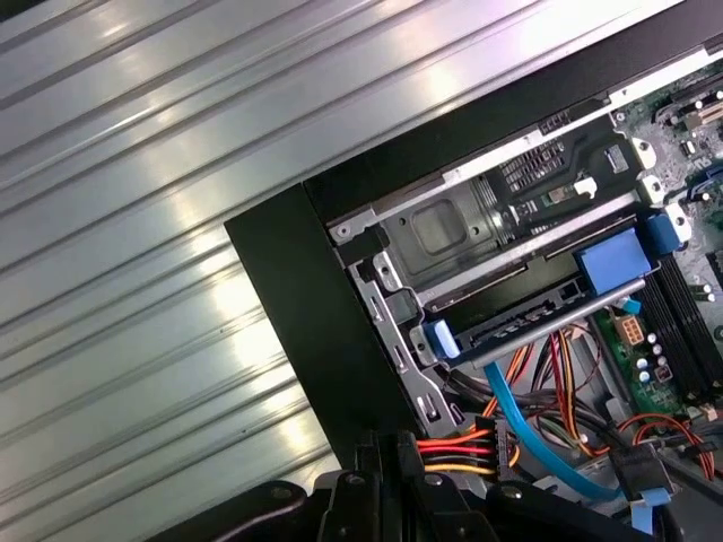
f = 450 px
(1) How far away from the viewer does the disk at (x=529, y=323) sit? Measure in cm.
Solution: Its depth is about 20.5 cm.
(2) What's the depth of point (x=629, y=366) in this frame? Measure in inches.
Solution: 13.3 in from the camera.
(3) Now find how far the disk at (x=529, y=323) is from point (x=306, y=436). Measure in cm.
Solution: Roughly 21.8 cm in a straight line.
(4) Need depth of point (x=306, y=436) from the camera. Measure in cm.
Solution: That's 35.3 cm.
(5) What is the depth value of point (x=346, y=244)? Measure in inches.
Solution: Maybe 7.2 in.
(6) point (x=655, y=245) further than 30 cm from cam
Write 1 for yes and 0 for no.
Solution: 0
